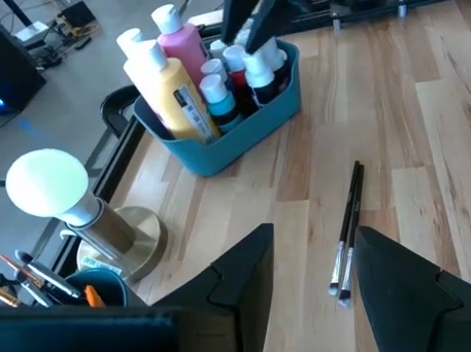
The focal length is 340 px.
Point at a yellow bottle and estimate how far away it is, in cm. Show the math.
Position in the image: (156, 72)
Endpoints: (136, 43), (206, 143)
Span in pixels = sqrt((206 - 136)^2 + (143 - 43)^2) = 122 px
Physical span: about 12.3 cm
Distance from the camera = focal length * physical span / span in pixels = 340 * 12.3 / 122 = 34.3 cm
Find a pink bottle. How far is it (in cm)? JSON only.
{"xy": [178, 40], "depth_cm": 37.4}
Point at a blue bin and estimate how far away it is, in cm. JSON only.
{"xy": [204, 159], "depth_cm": 39.0}
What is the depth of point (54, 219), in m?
1.817
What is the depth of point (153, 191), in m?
0.437
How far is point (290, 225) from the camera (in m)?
0.349
